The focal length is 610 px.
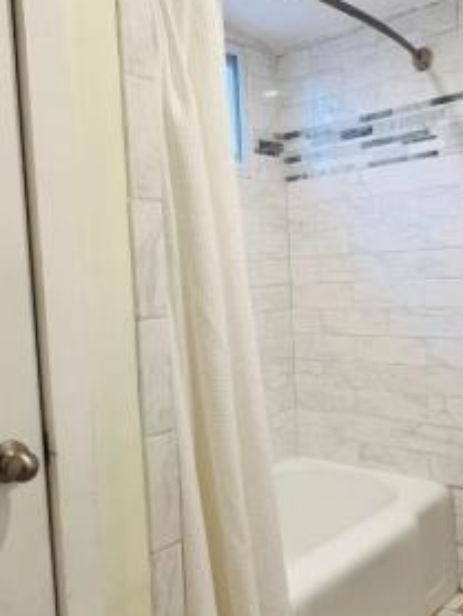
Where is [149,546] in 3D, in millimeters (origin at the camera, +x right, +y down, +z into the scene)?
(-146, 445, 1169)

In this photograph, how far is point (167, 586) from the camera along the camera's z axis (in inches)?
46.8

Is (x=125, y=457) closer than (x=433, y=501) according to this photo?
Yes

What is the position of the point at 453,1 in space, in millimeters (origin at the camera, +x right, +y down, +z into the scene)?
(794, -1090, 2107)

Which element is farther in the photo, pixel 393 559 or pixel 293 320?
pixel 293 320

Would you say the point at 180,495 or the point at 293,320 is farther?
the point at 293,320

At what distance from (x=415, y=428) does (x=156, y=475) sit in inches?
56.1

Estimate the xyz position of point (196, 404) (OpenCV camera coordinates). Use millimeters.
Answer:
(-66, 200, 1283)

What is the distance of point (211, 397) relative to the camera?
1.26m

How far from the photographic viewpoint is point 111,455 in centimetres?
112

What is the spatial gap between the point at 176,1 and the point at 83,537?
1028 millimetres

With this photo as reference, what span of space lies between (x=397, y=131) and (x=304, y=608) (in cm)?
168

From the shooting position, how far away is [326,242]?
100.0 inches

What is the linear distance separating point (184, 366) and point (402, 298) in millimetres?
1304

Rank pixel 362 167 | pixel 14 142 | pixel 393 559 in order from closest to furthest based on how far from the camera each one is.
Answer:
1. pixel 14 142
2. pixel 393 559
3. pixel 362 167

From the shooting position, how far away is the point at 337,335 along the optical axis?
2.53 metres

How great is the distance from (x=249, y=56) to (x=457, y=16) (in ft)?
2.85

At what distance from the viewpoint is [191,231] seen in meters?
1.24

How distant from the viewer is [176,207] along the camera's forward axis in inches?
49.4

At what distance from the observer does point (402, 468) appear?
2.36 m

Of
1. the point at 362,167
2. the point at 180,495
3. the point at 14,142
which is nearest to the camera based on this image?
the point at 14,142

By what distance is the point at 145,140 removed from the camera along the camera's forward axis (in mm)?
1152

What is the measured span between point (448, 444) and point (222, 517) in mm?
1259
